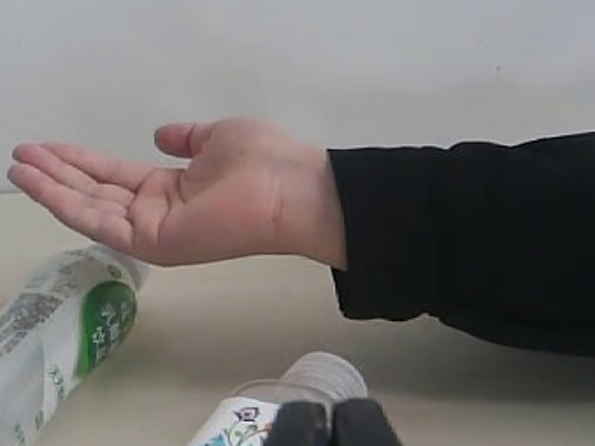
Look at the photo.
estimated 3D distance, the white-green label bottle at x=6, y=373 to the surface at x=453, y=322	20.5 centimetres
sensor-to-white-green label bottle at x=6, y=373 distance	39.3 centimetres
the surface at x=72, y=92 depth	70.4 centimetres
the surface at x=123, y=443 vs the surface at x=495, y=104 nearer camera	the surface at x=123, y=443
